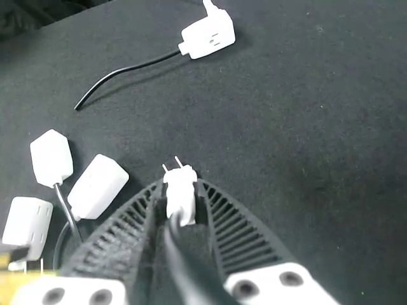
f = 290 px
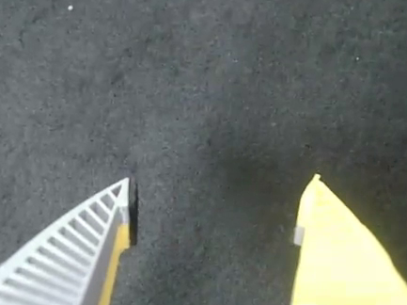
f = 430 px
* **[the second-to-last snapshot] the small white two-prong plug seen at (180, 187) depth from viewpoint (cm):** 12.5
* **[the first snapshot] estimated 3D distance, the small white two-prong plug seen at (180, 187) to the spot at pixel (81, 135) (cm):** 20.1
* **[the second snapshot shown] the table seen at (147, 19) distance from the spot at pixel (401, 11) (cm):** 9.6
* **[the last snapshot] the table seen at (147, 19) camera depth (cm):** 16.7
